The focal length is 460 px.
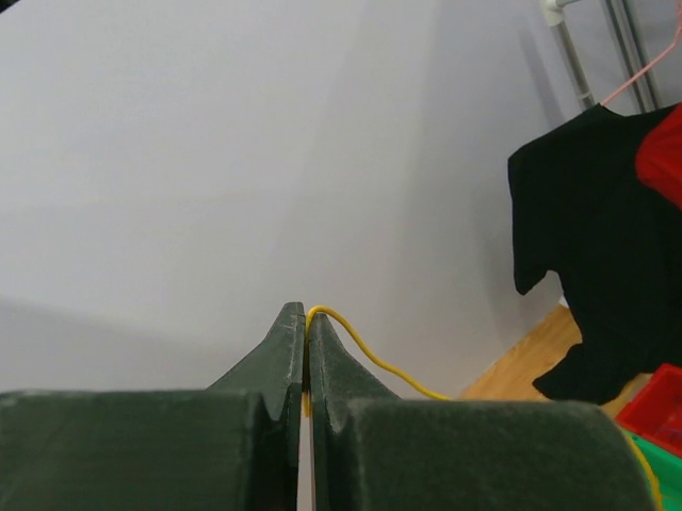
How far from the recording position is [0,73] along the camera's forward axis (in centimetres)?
53.0

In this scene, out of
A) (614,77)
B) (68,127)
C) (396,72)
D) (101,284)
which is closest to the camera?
(68,127)

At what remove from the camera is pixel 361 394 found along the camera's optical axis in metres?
0.082

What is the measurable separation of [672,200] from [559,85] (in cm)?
29.1

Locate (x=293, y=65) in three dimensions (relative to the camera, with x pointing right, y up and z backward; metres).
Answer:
(-0.069, 0.275, -0.664)

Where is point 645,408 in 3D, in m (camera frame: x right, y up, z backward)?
(0.425, -0.215, -0.666)

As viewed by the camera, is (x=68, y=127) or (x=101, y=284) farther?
(x=101, y=284)

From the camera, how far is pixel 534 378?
2.854ft

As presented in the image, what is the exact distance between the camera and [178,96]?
0.613 meters

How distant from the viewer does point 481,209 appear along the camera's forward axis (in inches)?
33.33

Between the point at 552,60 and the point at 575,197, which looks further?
the point at 552,60

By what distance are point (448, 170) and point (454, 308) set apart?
25.6 centimetres

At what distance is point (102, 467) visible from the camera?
0.030 meters

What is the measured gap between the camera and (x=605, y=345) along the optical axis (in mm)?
755

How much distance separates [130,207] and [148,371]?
252 millimetres

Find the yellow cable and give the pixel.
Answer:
(361, 346)

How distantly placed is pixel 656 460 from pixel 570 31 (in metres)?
0.676

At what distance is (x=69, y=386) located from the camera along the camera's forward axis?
0.643m
